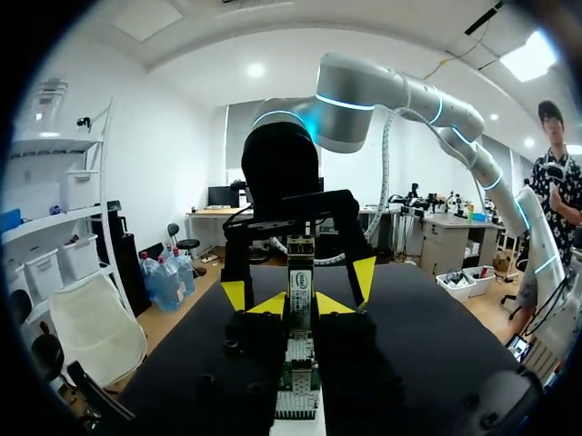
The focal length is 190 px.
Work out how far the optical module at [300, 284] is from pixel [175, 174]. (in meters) Roughly 2.809m in a straight line.
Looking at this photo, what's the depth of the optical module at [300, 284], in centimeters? Maybe 9.9cm.
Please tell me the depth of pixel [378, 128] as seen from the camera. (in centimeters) Maybe 273.8cm.
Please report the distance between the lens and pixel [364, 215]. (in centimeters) Its depth is about 265.2cm.
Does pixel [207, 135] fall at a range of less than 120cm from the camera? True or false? false
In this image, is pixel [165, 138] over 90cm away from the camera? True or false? true
